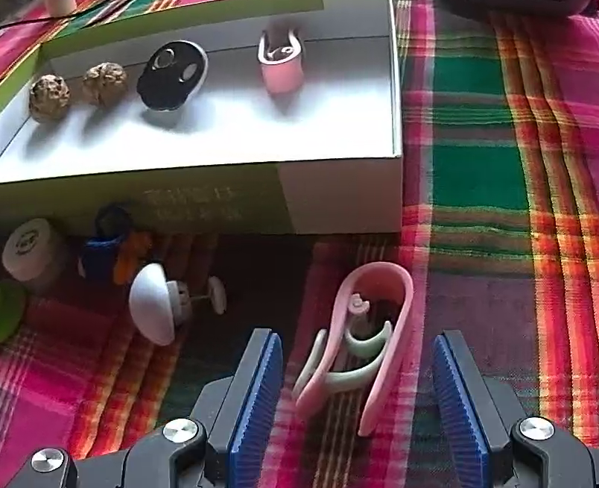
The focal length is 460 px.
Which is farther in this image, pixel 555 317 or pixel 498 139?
pixel 498 139

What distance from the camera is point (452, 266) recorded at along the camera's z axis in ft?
0.481

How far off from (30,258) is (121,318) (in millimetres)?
47

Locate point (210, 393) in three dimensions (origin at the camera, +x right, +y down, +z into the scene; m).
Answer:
(-0.020, 0.032, 0.094)

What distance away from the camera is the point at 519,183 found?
0.163 meters

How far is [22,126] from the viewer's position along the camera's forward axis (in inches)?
10.20

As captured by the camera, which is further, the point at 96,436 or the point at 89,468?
the point at 96,436

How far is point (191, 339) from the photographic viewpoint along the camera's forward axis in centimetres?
14.8

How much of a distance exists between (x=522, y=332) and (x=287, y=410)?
7.5cm

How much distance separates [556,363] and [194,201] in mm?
128

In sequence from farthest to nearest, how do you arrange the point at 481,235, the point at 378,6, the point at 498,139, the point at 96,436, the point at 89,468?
the point at 378,6 > the point at 498,139 > the point at 481,235 > the point at 96,436 > the point at 89,468

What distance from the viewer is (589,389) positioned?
111mm

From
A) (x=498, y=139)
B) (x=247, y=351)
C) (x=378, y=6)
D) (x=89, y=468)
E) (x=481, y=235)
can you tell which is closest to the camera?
(x=89, y=468)

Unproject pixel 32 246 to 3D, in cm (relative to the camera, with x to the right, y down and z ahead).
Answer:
(-10.9, 0.2, 16.4)

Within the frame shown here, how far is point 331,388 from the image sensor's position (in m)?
0.116

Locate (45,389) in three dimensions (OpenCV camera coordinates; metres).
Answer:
(-0.094, 0.053, 0.144)

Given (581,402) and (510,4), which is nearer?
(581,402)

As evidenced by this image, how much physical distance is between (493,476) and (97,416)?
12.3 cm

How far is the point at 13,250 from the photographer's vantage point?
0.544 ft

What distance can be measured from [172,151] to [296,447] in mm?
145

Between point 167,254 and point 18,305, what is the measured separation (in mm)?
71

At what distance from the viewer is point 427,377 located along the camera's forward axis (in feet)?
0.414

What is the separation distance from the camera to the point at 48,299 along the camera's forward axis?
17.0 centimetres
